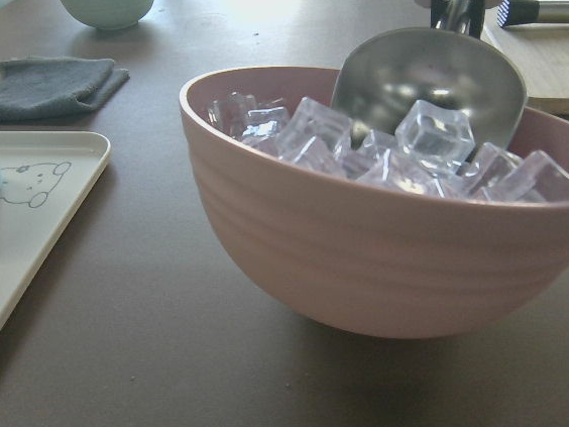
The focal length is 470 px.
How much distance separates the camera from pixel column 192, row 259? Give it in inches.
Looks like 11.8 in.

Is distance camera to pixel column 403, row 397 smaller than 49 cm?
Yes

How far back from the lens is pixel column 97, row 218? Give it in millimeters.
It's about 336 mm away.

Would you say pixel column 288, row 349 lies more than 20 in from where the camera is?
No

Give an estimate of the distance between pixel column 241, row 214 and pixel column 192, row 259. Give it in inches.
Roughly 5.6 in in a straight line.

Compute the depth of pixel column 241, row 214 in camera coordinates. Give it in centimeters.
Its depth is about 16.8 cm.

